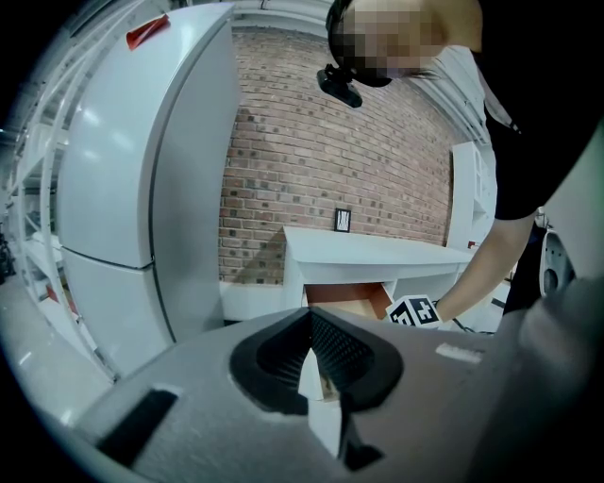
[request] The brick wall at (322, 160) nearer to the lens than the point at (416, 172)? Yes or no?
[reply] yes
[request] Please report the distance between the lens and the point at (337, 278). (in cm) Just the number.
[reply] 36
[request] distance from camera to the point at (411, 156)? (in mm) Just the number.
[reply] 983
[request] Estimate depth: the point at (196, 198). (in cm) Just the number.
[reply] 43
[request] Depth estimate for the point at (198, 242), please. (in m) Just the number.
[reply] 0.49
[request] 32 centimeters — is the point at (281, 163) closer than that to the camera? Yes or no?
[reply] no
